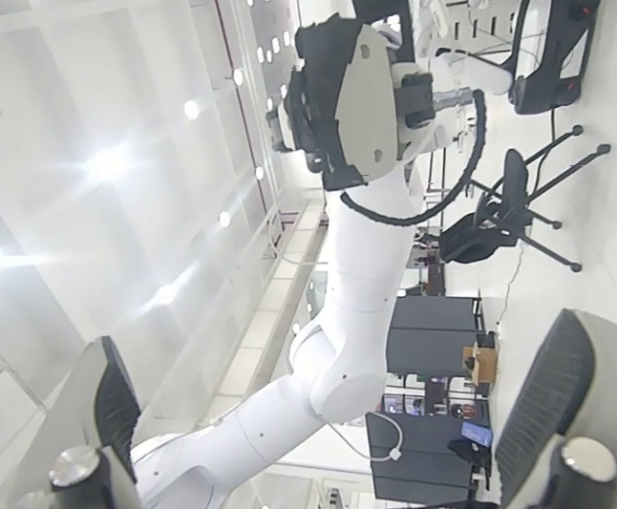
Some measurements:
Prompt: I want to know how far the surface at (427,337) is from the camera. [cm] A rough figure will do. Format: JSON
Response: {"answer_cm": 481}

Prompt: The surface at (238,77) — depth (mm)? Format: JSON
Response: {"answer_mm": 6455}

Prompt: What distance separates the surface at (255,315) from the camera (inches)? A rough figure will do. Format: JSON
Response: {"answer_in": 257}

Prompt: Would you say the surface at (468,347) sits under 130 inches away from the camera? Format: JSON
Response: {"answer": false}

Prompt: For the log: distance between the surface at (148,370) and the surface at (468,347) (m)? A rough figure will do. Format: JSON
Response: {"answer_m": 3.67}

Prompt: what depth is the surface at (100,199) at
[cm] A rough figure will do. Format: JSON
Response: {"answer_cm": 446}

